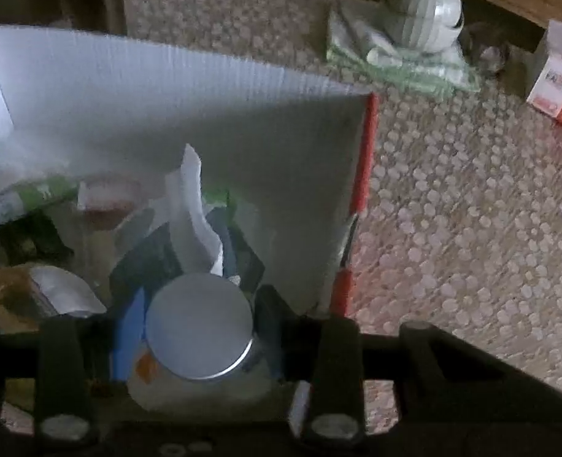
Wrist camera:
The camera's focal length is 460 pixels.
In terms of distance to the camera, which is greater: the heaped packets at pixel x=175, y=223 or the spot at x=292, y=167?
1: the heaped packets at pixel x=175, y=223
2: the spot at x=292, y=167
2
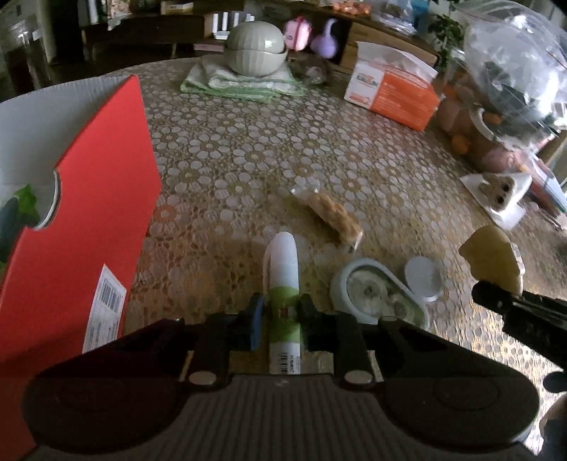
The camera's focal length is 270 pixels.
In terms of distance to the camera, which is greater: the red cardboard box at pixel x=89, y=199 or the round grey tin at pixel x=424, y=278?
1: the round grey tin
2: the red cardboard box
1
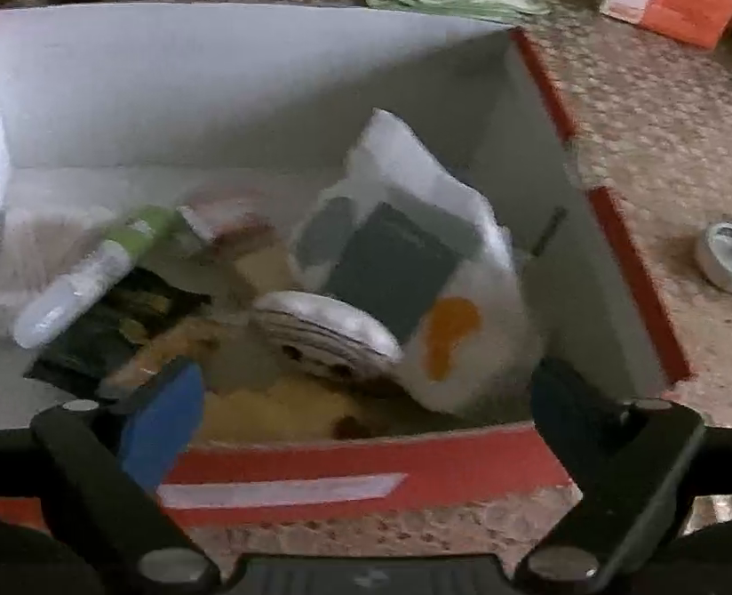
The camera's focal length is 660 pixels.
In terms of distance to the camera, which is greater: the spot at x=527, y=545 or the spot at x=325, y=431?
1: the spot at x=325, y=431
2: the spot at x=527, y=545
2
